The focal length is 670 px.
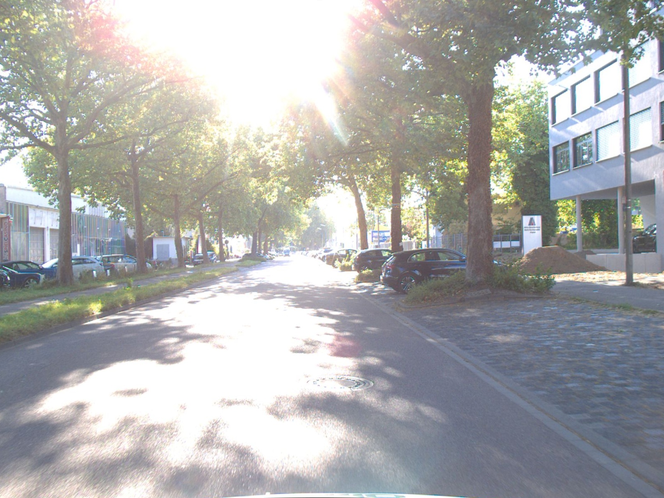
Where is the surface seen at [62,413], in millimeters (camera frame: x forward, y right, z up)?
(6453, -2615, -1518)

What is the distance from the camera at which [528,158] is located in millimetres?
73600

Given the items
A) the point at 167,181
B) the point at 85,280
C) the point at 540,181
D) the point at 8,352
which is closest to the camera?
the point at 8,352

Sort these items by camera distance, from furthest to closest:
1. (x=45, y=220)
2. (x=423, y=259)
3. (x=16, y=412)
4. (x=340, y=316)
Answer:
(x=45, y=220)
(x=423, y=259)
(x=340, y=316)
(x=16, y=412)

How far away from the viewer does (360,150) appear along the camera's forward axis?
3808 centimetres

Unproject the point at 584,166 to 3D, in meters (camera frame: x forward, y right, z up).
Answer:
(42.55, 15.87, 4.95)

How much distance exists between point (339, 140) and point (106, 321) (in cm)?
2149

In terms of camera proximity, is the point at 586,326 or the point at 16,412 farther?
the point at 586,326

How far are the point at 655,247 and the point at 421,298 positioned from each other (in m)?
21.2

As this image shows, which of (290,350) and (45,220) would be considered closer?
(290,350)

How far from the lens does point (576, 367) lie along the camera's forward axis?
26.6ft

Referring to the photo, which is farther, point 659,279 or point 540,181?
point 540,181

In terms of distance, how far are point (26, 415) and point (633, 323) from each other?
9.54 meters

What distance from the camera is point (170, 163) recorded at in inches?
1761

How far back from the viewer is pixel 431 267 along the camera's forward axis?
22.7m

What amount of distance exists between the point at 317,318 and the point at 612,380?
8.05m

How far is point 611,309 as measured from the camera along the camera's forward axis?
44.7 ft

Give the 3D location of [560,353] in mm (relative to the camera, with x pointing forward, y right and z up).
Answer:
(9230, 3115, -1363)

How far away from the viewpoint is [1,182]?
55.3 metres

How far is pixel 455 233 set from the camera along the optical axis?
5684 cm

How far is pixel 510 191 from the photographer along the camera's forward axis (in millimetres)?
77003

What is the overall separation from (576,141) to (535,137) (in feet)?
90.6

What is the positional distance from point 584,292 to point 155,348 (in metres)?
11.1
